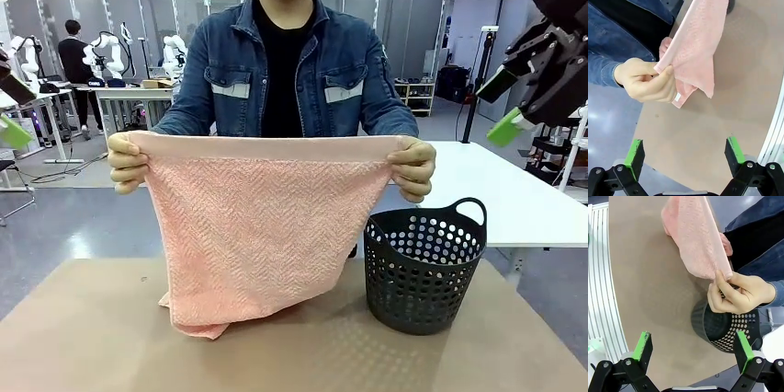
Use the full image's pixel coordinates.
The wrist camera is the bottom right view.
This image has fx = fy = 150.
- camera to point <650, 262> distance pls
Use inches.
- ~24.9 in
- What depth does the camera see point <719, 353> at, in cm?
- ~67.1 cm
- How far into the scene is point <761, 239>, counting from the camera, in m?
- ~0.548 m
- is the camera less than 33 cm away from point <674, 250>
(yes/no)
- No
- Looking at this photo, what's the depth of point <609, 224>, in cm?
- ~59.6 cm
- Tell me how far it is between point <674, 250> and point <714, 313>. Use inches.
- ~13.9 in
